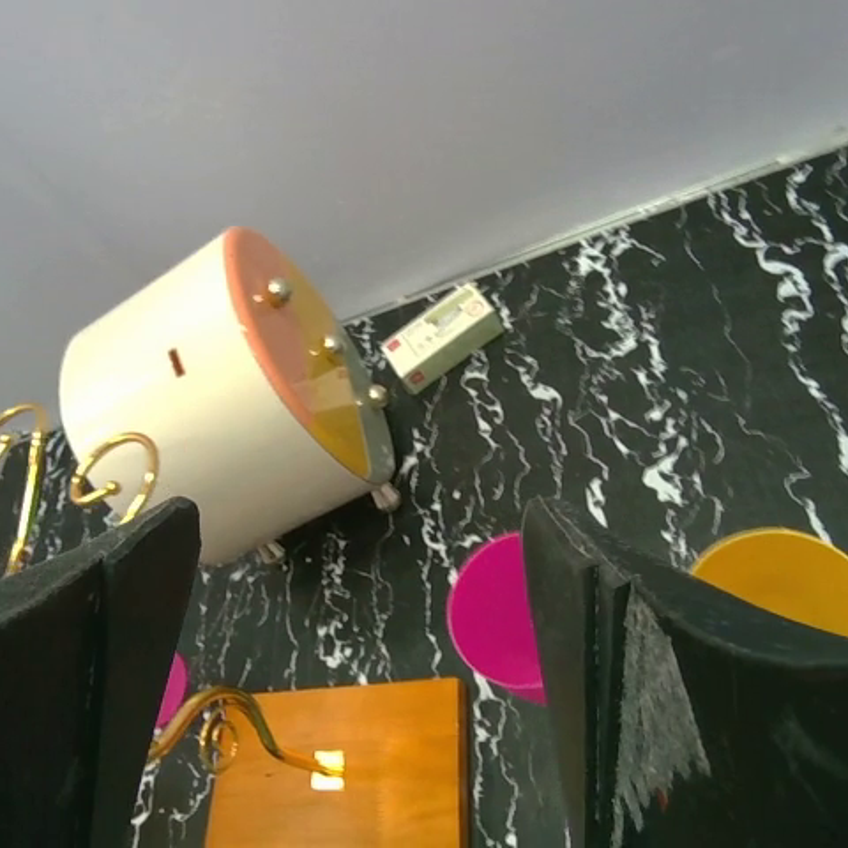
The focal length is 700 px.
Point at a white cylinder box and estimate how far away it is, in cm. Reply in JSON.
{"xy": [228, 363], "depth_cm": 47.3}
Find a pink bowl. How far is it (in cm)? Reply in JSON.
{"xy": [488, 605], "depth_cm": 39.7}
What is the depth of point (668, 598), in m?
0.088
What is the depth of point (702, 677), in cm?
6.9
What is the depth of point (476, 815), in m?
0.472
